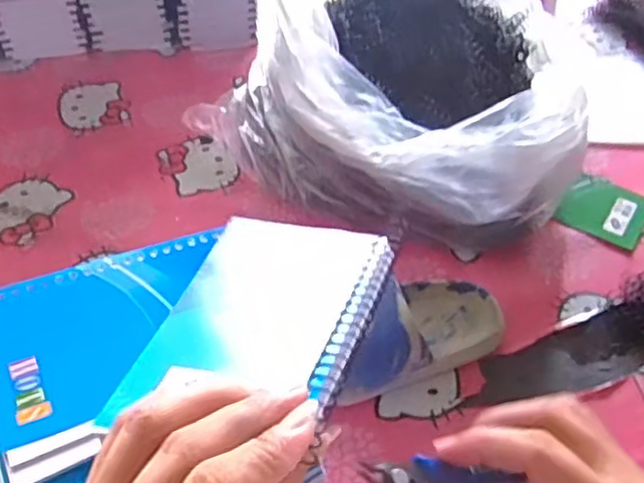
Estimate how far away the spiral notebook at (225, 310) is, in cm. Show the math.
Edges: (95, 425), (387, 241)
Real span ≈ 14.5 cm
Span in pixels = √((387 − 95)² + (425 − 241)²) = 345 px
Focal length ≈ 670 px
Distance = focal length × real span / span in pixels = 670 × 14.5 / 345 = 28.2 cm
